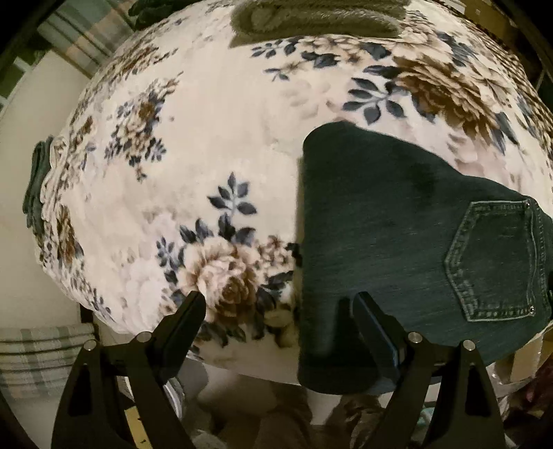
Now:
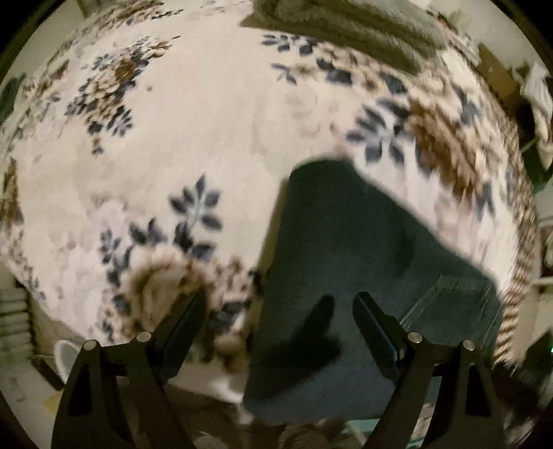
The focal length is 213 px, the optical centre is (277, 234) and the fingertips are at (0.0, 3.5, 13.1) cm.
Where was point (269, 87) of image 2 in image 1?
[267, 89]
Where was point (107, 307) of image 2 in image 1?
[167, 304]
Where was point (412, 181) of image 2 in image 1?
[417, 128]
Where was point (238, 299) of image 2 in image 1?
[281, 273]
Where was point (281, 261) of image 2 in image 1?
[309, 231]
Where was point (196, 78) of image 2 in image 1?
[207, 100]
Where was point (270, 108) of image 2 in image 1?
[272, 106]
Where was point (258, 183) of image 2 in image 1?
[277, 167]
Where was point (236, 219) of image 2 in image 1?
[267, 201]
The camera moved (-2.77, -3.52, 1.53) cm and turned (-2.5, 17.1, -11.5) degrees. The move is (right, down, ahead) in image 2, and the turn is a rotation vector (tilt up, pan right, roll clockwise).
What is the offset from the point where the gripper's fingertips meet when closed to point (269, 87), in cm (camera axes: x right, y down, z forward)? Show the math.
Same point in image 1: (267, 89)
Lens distortion: too large to triangulate
Estimated depth ~ 17.8 cm
Right of the camera ~ -0.8 cm
Down from the camera ~ -15.0 cm
Offset = (right, down, depth) - fingertips = (-0.8, -15.0, 17.8) - (0.0, 3.5, 13.1) = (-0.8, -18.5, 4.7) cm
Is that point where the fingertips would close? no
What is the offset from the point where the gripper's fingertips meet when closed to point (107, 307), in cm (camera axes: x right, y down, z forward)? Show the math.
Same point in image 1: (167, 304)
Lens distortion: too large to triangulate
Estimated depth ~ 16.2 cm
Right of the camera ~ -18.1 cm
Down from the camera ~ 7.8 cm
Offset = (right, down, depth) - fingertips = (-18.1, 7.8, 16.2) - (0.0, 3.5, 13.1) = (-18.1, 4.3, 3.1) cm
Is that point where the fingertips would close? no
